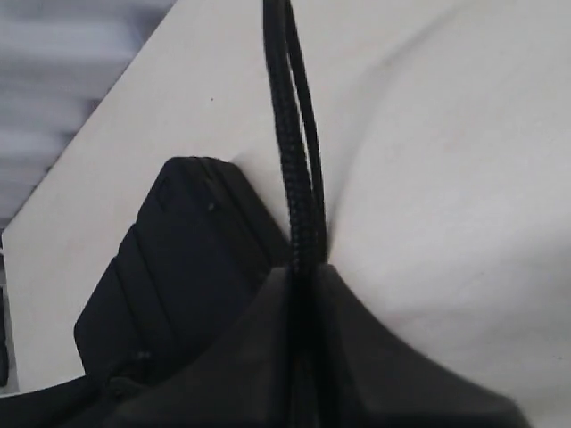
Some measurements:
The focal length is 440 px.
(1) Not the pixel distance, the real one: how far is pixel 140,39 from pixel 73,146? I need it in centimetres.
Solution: about 18.6 cm
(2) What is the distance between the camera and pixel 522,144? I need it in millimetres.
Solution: about 204 mm
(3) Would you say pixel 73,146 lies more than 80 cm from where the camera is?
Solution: no
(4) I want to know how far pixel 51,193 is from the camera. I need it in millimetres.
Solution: about 594 mm
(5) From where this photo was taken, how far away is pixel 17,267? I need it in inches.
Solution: about 26.4 in
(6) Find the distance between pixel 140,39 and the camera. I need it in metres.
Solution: about 0.447 m
